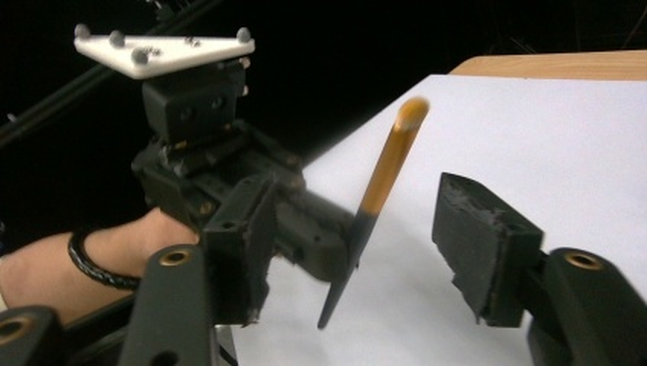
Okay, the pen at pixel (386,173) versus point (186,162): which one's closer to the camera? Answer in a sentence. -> Between the pen at pixel (386,173) and point (186,162), the one more in the foreground is the pen at pixel (386,173).
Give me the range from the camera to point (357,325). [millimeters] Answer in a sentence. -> From the viewpoint of this photo, point (357,325) is 291 millimeters away.
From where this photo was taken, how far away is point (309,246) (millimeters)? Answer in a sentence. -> Seen from the camera, point (309,246) lies at a depth of 132 millimeters.
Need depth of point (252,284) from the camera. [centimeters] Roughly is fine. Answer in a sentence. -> The distance between the lens and point (252,284) is 8 centimeters.
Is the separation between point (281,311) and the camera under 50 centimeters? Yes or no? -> Yes
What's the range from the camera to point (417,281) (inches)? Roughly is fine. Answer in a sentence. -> The estimated depth of point (417,281) from the camera is 12 inches.
